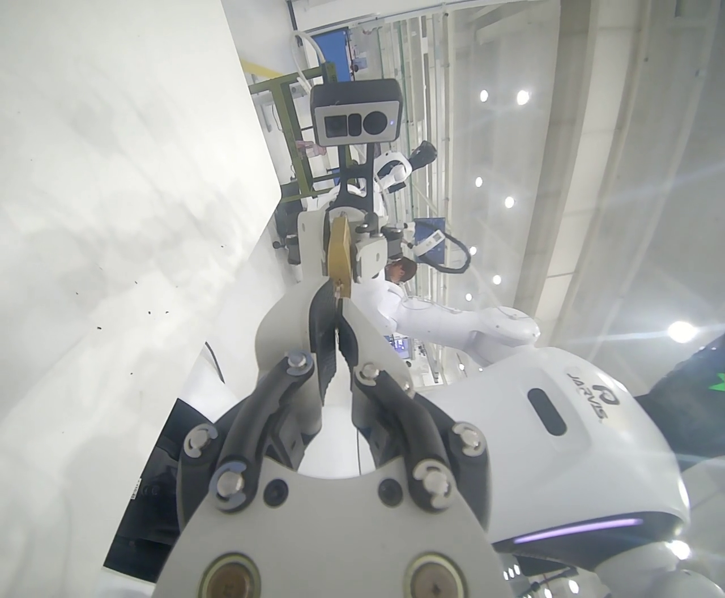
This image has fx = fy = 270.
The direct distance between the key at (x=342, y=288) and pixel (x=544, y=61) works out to 4.9 m.
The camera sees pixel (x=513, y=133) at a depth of 3.8 m.
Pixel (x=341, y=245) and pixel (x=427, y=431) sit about 0.1 m from each other.
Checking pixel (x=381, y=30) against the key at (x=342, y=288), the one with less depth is the key at (x=342, y=288).
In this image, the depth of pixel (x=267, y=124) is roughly 2.3 m.
